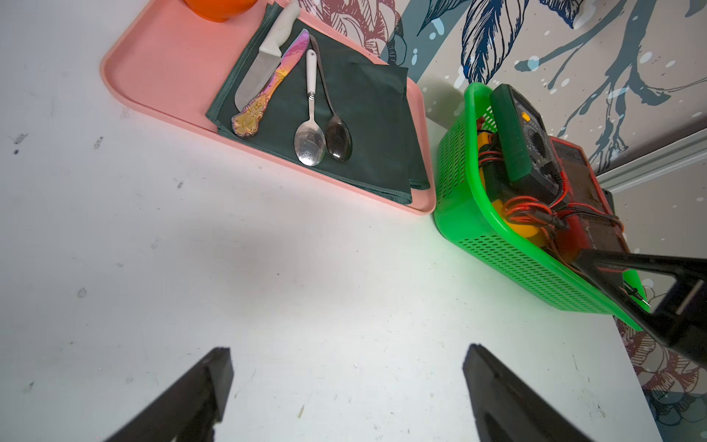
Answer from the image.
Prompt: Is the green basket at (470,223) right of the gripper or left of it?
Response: right

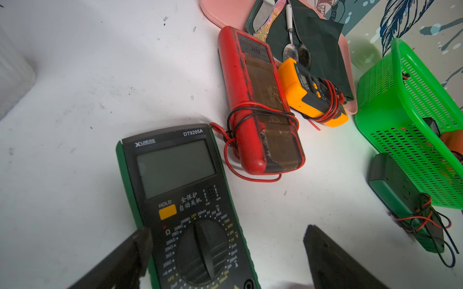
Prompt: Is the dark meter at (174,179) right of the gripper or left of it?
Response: left

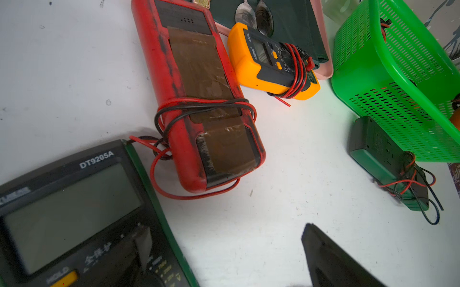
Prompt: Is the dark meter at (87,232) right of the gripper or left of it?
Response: left

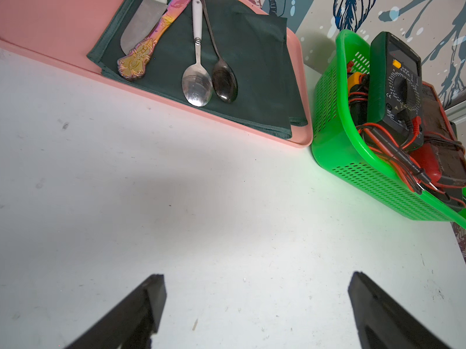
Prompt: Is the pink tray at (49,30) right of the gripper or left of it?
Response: left

